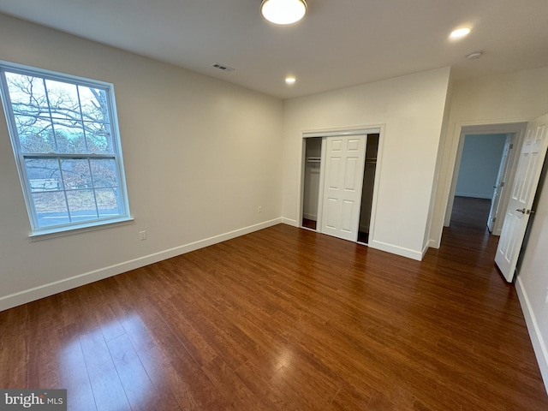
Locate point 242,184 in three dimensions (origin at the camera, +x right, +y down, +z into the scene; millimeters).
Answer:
(-595, -400, 4207)

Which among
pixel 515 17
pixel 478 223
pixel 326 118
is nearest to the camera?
pixel 515 17

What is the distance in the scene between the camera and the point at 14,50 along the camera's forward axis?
2006 mm

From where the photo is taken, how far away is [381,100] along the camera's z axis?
3416 mm

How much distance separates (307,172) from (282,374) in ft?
14.3

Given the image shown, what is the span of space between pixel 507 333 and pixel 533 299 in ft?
1.68

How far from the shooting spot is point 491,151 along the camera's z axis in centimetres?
829

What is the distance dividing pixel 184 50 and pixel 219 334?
304cm

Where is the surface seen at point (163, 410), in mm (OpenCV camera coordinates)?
(-662, 1234, 1329)

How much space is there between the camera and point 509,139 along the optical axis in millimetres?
4613

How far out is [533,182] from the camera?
8.44 feet

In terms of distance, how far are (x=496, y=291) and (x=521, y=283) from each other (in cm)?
26

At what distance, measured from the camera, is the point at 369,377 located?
5.14 feet

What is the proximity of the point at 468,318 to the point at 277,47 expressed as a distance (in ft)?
11.2

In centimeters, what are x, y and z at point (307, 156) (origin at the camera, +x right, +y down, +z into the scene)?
(80, -117, 525)

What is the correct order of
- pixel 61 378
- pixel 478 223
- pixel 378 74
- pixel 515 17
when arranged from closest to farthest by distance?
pixel 61 378 → pixel 515 17 → pixel 378 74 → pixel 478 223

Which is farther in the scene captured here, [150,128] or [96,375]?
[150,128]

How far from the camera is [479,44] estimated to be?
2.27 m

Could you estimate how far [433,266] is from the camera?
3195 mm

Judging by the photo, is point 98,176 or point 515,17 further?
point 98,176

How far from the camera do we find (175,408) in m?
1.34

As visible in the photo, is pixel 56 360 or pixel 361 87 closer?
pixel 56 360

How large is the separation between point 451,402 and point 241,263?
8.05 feet
